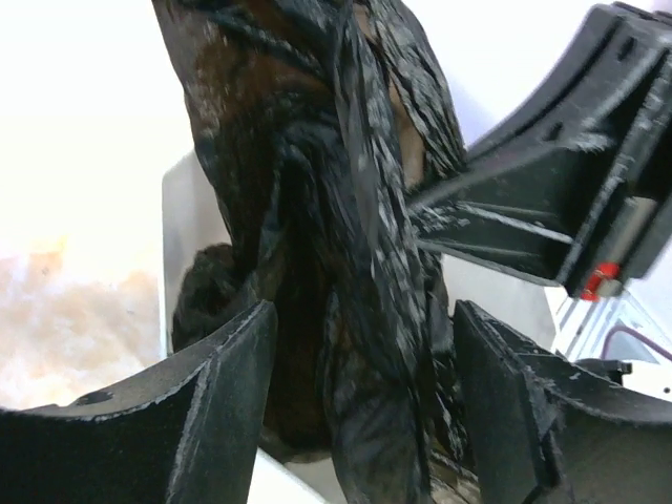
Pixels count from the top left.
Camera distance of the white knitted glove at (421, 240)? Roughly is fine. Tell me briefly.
I can't answer that: there isn't a white knitted glove in the photo.

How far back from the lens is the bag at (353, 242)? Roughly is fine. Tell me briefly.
That's 17cm.

